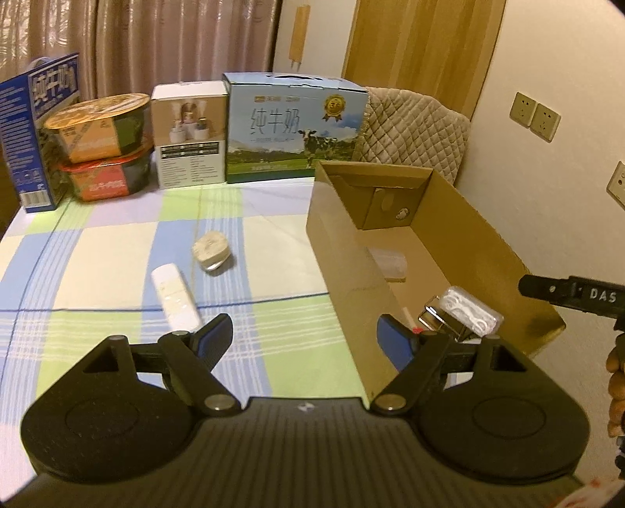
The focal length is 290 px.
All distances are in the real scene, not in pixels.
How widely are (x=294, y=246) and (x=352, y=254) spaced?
0.535 feet

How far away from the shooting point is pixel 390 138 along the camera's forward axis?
2.299 feet

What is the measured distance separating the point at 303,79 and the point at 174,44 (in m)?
0.998

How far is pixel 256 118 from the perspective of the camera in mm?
475

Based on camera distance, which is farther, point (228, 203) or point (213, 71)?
point (213, 71)

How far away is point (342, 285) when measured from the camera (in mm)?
336

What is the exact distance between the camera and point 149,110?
41.7cm

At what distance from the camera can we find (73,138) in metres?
0.337

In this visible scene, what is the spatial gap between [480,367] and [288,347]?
10.95 inches

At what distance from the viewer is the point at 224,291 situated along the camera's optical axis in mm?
367

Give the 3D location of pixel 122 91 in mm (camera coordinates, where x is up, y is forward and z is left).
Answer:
(744, 1040, 875)

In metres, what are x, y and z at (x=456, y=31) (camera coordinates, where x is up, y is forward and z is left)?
(0.606, 0.566, -0.424)

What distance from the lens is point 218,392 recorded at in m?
0.063

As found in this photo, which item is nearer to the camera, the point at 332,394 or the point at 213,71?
the point at 332,394

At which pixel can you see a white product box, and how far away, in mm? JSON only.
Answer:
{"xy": [190, 133], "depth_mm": 452}

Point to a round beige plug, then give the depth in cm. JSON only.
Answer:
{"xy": [211, 250], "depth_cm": 36.6}

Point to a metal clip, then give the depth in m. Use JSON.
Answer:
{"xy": [438, 317], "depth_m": 0.354}

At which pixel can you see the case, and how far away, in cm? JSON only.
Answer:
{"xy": [469, 313], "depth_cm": 31.1}

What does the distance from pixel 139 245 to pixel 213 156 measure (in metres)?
0.214

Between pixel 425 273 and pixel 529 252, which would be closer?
pixel 425 273

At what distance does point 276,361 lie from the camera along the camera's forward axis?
308 millimetres
